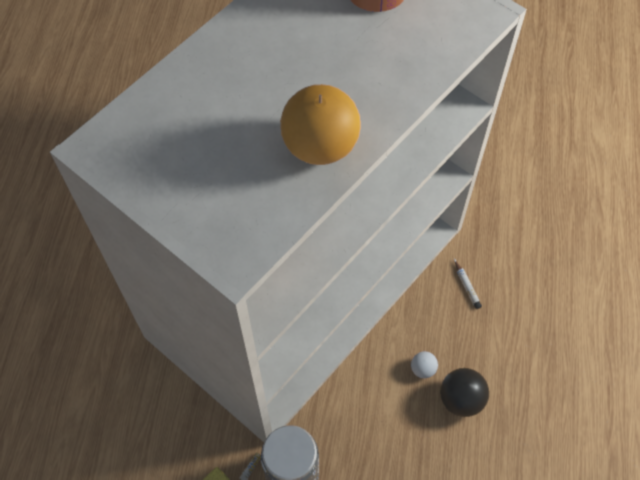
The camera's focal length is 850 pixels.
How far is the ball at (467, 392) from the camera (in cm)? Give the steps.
Actual span ≈ 6.9 cm
Edge pixels: (440, 392), (489, 392)
Span in pixels = 489 - 440 = 49 px
Distance = focal length × actual span / span in pixels = 850 × 6.9 / 49 = 119.7 cm
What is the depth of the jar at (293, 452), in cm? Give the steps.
Actual span ≈ 7.4 cm
Edge pixels: (261, 452), (318, 452)
Span in pixels = 318 - 261 = 57 px
Distance = focal length × actual span / span in pixels = 850 × 7.4 / 57 = 110.4 cm
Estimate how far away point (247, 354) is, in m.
0.899
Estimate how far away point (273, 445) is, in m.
1.102
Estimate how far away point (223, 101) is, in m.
0.891
